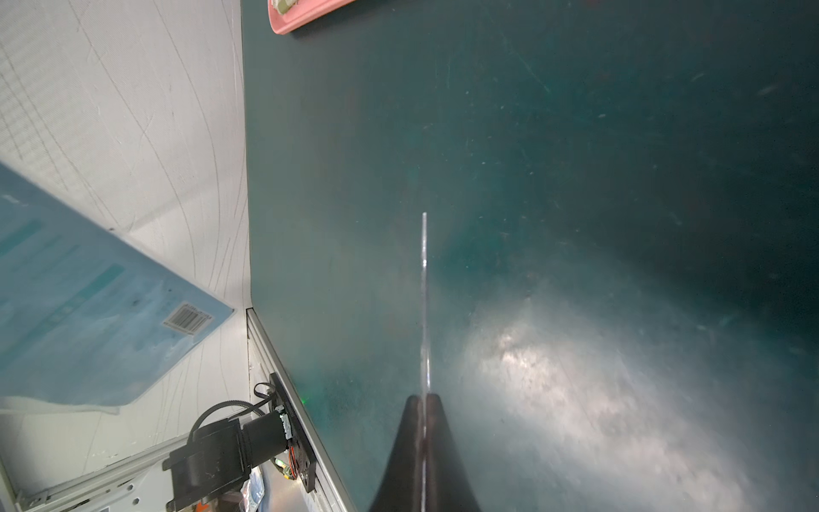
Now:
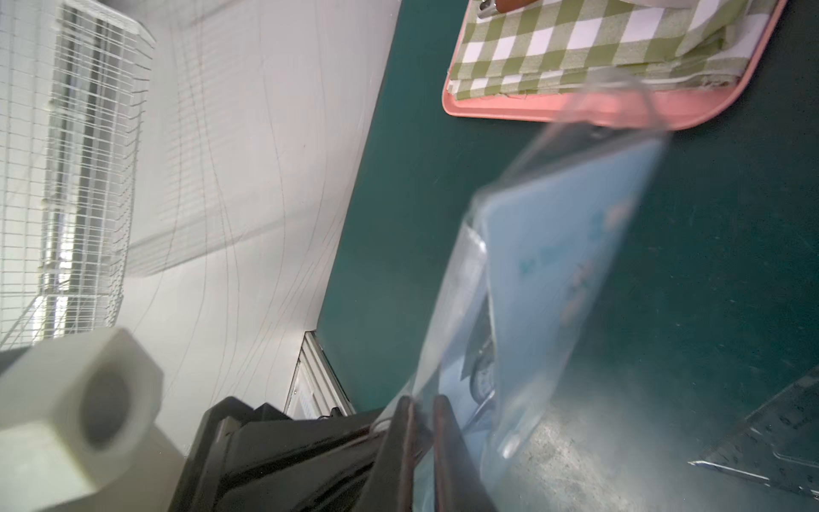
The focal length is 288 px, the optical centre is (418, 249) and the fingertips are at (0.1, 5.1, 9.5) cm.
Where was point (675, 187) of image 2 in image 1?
[434, 45]
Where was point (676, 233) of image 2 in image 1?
[440, 101]
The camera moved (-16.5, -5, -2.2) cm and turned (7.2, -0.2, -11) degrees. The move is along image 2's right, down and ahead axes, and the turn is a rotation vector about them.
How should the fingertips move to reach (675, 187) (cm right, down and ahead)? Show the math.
In image 1: (434, 45)
Lens distortion: small
Without the rotation = (434, 45) rotated by (-7.2, 0.2, 11) degrees = (466, 101)
Disparity in x = 466 - 675 = -209 px
Pixels from centre = 466 - 418 = 48 px
Depth = (focal length * move right - pixels from centre * move ahead) / disparity = (288 * (-16.5) - 48 * (-2.2)) / (-209) = (-4752 - (-105.6)) / (-209) = -4646.4 / (-209) = 22.2 cm
Right of the camera: about 19.8 cm
Down from the camera: about -4.5 cm
From the fingertips = (right, down, depth) - fingertips = (19.8, -4.5, 22.2) - (0.1, 5.1, 9.5) = (19.7, -9.6, 12.7) cm
Between the fingers? no
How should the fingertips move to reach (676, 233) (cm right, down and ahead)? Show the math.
In image 1: (440, 101)
Lens distortion: small
Without the rotation = (440, 101) rotated by (-7.2, 0.2, 11) degrees = (463, 150)
Disparity in x = 463 - 676 = -213 px
Pixels from centre = 463 - 418 = 45 px
Depth = (focal length * move right - pixels from centre * move ahead) / disparity = (288 * (-16.5) - 45 * (-2.2)) / (-213) = (-4752 - (-99)) / (-213) = -4653 / (-213) = 21.8 cm
Right of the camera = (x - centre x) * depth / focal length = (676 - 418) * 21.8 / 288 = 19.5 cm
Down from the camera = (y - centre y) * depth / focal length = (233 - 249) * 21.8 / 288 = -1.2 cm
From the fingertips = (right, down, depth) - fingertips = (19.5, -1.2, 21.8) - (0.1, 5.1, 9.5) = (19.4, -6.3, 12.3) cm
Between the fingers? no
